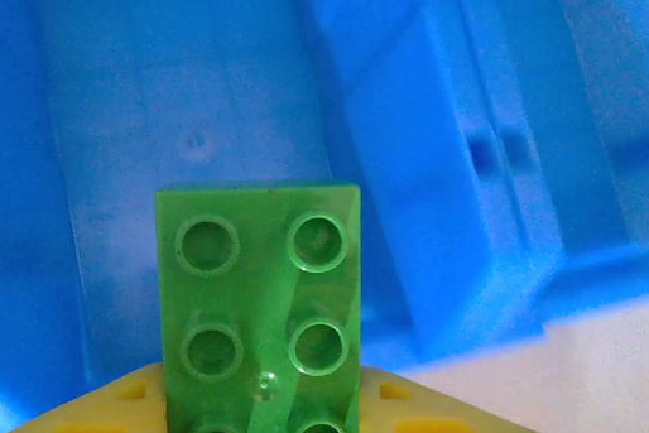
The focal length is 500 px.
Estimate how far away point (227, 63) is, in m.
0.245
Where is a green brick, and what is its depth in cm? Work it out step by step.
Position in the image: (261, 268)
Endpoints: (164, 350), (359, 350)
Apparent size = 359 - 164 = 195 px
Real size ~ 2.9 cm
Depth = focal length * real size / apparent size = 500 * 2.9 / 195 = 7.4 cm
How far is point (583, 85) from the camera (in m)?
0.268
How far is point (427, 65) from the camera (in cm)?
14.7
